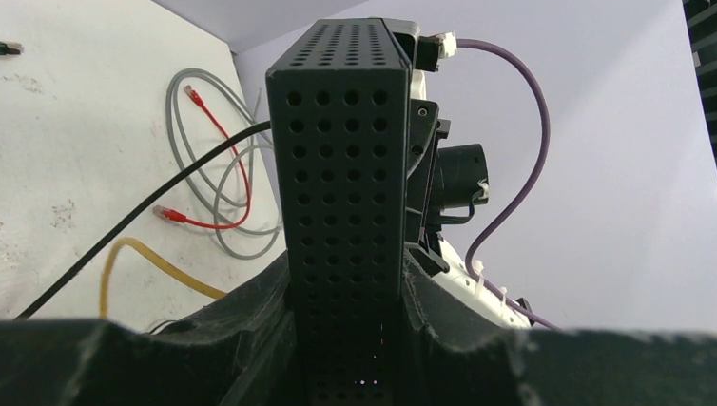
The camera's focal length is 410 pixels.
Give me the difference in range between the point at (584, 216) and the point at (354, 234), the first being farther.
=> The point at (584, 216) is 31.4 inches farther back.
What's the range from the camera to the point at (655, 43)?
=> About 32.5 inches from the camera.
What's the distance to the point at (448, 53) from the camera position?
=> Maybe 12.2 inches.
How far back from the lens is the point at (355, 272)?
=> Estimated at 3.6 inches.
